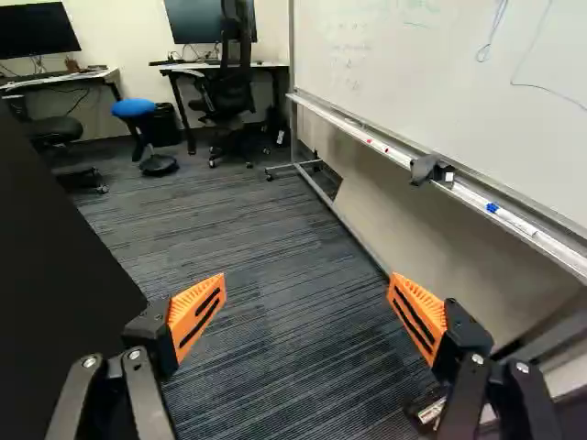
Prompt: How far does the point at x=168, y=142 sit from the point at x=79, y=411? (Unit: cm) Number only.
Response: 316

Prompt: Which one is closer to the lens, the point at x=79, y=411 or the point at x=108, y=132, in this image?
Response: point at x=79, y=411

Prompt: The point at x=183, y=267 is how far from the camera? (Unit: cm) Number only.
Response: 128

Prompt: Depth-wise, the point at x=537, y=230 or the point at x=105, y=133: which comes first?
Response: point at x=537, y=230

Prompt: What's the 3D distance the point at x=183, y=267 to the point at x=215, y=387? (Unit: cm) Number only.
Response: 68

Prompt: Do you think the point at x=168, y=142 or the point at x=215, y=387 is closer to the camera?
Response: point at x=215, y=387

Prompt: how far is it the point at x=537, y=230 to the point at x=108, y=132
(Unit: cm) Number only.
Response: 365

